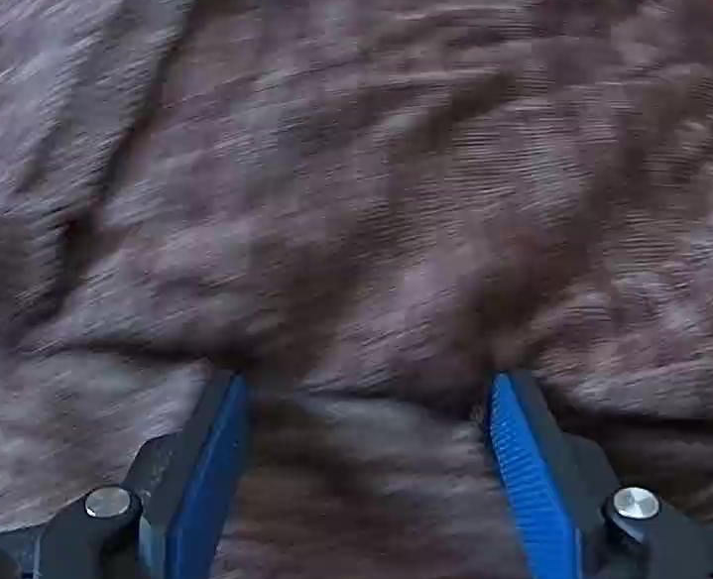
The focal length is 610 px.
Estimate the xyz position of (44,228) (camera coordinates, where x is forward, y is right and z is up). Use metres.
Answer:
(0.140, -0.079, 0.014)

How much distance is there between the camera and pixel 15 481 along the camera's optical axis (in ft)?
0.361

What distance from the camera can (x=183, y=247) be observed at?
0.136 metres

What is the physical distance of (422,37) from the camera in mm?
167

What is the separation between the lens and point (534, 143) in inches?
5.78

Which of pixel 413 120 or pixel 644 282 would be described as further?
pixel 413 120

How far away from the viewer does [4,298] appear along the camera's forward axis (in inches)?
5.18

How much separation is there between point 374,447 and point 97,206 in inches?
3.57

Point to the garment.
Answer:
[357, 161]

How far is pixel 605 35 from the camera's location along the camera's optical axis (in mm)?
167

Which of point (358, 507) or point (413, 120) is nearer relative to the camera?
point (358, 507)

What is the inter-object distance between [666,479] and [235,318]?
94 mm

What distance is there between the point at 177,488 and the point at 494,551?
5.6cm

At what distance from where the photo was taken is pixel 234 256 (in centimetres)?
13.4

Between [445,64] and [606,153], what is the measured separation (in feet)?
0.169

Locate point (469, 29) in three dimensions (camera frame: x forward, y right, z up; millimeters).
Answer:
(169, 34, 77)

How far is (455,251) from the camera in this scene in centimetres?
13.2

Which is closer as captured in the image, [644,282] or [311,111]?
[644,282]
